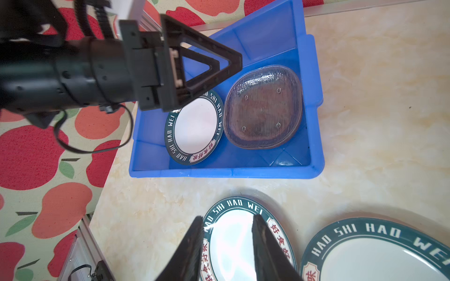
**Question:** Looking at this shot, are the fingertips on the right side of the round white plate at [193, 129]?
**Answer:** yes

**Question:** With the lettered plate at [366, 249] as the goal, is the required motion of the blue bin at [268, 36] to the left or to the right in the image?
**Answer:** right

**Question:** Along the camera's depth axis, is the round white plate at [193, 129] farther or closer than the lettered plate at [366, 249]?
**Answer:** farther

